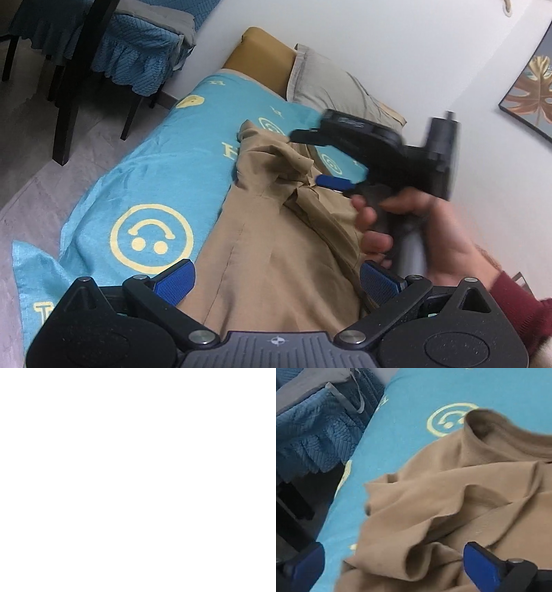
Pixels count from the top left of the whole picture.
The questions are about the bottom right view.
Q1. How far from the camera would you say the spot at pixel (x=403, y=409) is?
A1. 46.2 centimeters

Q2. How far from the camera would you say the spot at pixel (x=539, y=491) is?
A2. 19.2 centimeters

Q3. How far from the camera would you say the spot at pixel (x=498, y=449) is?
A3. 24.1 centimeters

Q4. How far from the camera would you say the spot at pixel (x=285, y=416) is?
A4. 71.9 centimeters

